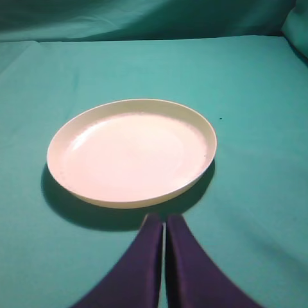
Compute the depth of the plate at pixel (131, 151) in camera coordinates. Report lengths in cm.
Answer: Depth: 36.5 cm.
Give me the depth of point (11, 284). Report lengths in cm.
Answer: Maybe 24.7 cm.
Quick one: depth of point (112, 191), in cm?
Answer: Its depth is about 31.4 cm.
